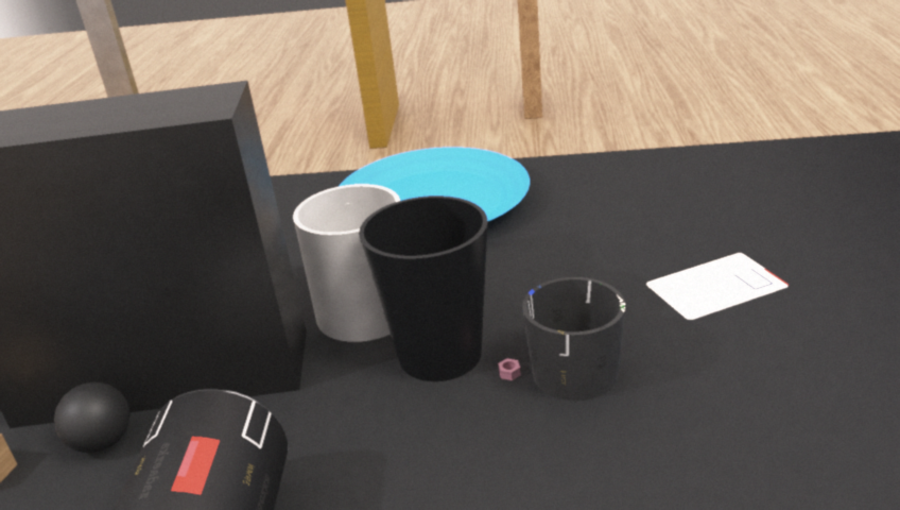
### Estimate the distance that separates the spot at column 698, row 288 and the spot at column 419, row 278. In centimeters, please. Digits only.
22.9

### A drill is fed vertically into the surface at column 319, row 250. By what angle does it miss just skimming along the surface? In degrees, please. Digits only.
0

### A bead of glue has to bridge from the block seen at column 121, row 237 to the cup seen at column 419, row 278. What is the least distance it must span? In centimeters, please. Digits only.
5.5

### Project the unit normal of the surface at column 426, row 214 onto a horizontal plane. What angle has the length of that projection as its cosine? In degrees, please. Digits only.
7

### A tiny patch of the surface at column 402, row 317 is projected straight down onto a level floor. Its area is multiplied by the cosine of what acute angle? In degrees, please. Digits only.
83

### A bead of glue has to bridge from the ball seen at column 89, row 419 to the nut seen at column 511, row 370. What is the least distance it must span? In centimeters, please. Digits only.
23.4

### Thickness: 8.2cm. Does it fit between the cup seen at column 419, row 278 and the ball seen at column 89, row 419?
yes

